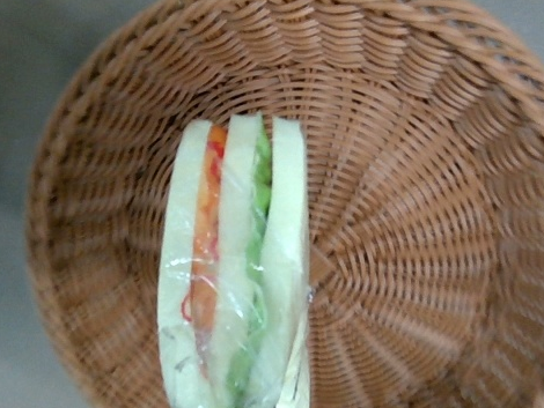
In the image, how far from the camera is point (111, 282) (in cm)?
26.5

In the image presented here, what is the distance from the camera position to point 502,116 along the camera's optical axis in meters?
0.204

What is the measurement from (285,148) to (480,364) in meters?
0.189

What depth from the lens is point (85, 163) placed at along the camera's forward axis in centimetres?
23.7

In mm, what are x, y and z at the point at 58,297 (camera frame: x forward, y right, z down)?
(242, -114, 50)

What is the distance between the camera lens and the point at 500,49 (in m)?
0.186

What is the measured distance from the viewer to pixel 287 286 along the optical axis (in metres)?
0.131

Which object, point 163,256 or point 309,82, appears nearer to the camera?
point 163,256

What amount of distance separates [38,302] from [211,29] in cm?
16.6

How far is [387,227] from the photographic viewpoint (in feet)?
0.831

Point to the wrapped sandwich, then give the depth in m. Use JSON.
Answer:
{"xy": [233, 316], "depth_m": 0.128}

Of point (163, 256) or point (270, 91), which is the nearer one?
point (163, 256)

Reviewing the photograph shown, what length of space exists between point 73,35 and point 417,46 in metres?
0.193

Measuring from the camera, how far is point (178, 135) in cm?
25.8

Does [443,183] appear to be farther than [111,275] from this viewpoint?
No

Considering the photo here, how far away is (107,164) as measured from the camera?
24.8 cm

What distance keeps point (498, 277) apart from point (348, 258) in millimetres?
84

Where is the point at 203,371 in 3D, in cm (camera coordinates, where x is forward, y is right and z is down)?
(12.4, -1.9, 4.7)
